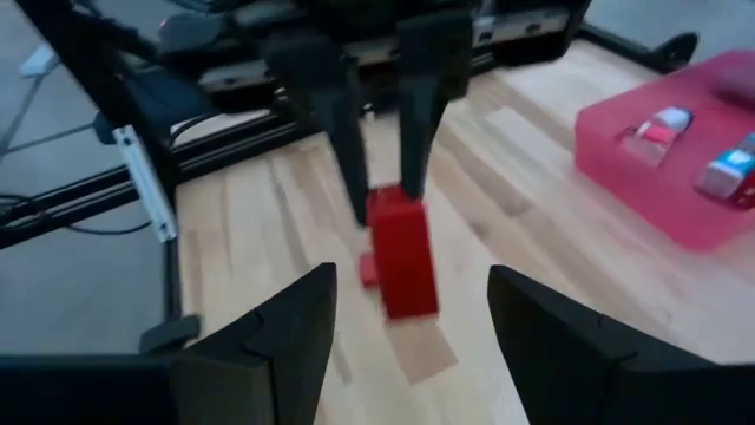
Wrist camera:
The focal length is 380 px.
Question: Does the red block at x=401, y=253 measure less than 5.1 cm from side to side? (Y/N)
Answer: Y.

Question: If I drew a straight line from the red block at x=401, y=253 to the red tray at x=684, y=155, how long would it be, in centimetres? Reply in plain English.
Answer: Measured point to point, the red block at x=401, y=253 and the red tray at x=684, y=155 are 47.7 cm apart.

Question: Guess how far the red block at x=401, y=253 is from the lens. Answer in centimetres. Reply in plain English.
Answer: Along the camera's viewing axis, the red block at x=401, y=253 is 15.1 cm out.

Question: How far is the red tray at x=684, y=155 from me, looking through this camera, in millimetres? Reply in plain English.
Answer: The red tray at x=684, y=155 has a depth from the camera of 453 mm.

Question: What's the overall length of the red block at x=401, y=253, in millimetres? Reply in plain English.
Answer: Taking its longest dimension, the red block at x=401, y=253 measures about 54 mm.

